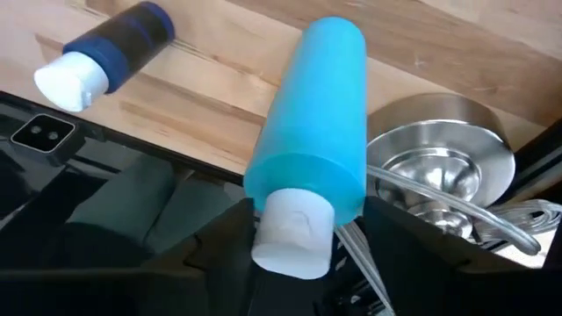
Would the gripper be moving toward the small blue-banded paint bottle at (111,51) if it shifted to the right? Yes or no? no
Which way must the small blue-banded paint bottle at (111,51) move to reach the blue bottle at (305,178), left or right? right
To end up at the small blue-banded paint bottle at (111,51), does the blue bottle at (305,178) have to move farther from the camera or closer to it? farther
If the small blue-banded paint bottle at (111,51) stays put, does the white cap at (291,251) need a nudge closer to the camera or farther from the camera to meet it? farther
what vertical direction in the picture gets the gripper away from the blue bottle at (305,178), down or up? down
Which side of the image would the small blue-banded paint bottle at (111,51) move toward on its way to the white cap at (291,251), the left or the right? right
